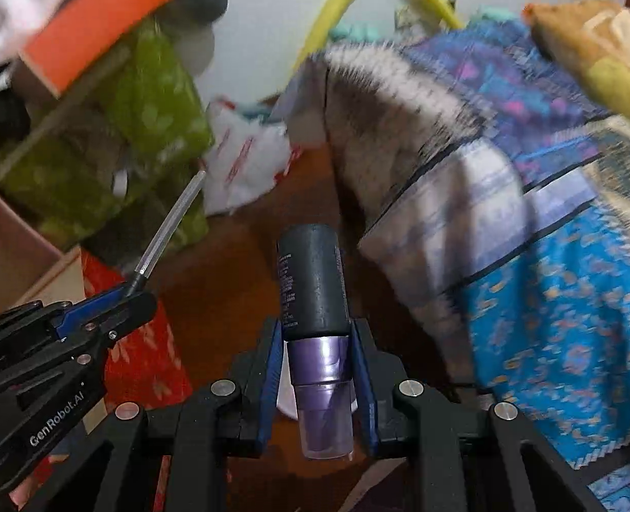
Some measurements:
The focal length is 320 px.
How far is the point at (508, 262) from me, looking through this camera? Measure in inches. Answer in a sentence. The depth is 9.9 inches.
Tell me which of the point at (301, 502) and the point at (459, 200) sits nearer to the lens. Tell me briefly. Going with the point at (459, 200).
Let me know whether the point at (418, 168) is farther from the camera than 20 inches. no
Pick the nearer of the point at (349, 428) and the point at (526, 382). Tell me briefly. Closer: the point at (349, 428)
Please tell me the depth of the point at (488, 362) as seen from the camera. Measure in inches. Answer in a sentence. That's 10.3 inches.
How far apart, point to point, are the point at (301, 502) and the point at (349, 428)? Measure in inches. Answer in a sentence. The distance is about 24.7 inches.
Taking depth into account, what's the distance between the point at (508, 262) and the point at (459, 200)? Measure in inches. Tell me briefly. Approximately 2.9 inches.
